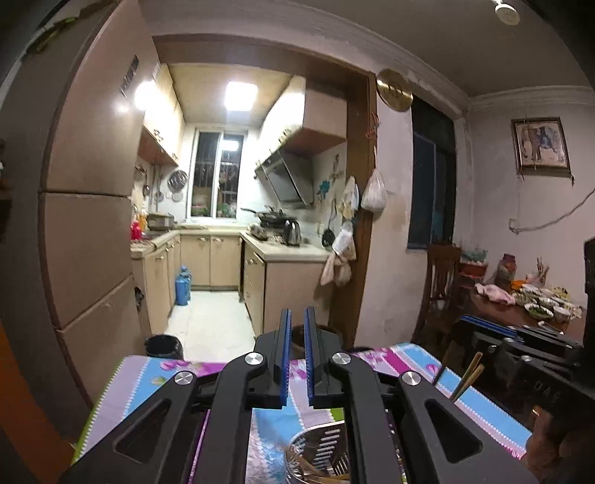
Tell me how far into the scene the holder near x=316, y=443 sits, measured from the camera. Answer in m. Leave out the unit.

0.178

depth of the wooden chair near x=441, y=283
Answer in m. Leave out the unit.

1.683

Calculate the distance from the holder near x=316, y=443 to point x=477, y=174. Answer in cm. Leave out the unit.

257.3

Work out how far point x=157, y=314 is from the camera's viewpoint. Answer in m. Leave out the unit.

1.508

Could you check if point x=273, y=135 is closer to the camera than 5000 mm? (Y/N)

Y

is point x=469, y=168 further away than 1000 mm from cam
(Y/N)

Y

